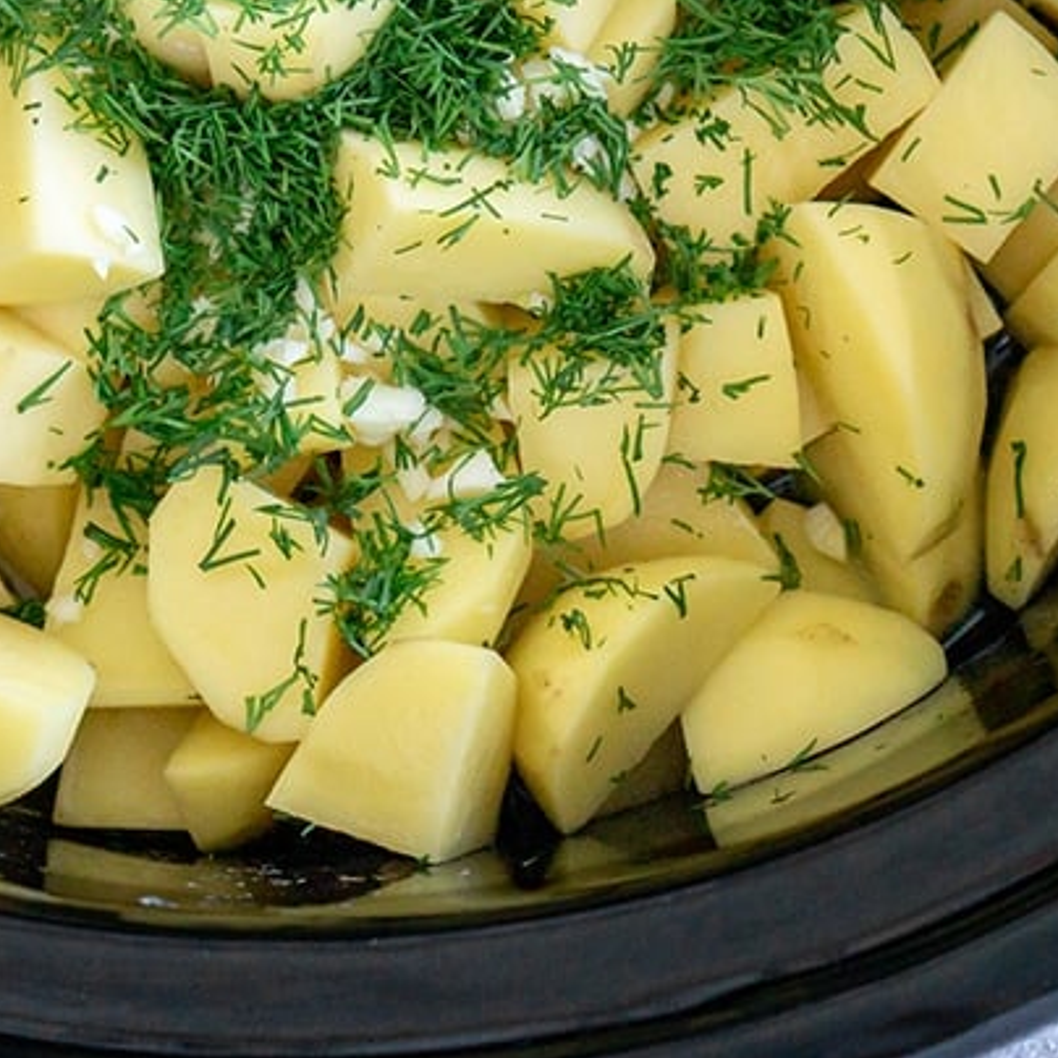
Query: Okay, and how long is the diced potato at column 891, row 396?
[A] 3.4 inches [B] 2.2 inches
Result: B
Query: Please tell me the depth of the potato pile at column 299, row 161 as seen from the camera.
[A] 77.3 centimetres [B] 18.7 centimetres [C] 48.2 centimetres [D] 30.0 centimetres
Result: C
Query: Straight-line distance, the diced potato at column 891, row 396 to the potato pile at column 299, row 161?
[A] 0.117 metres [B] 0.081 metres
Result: B
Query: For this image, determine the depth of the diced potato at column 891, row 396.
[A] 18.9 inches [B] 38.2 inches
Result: A
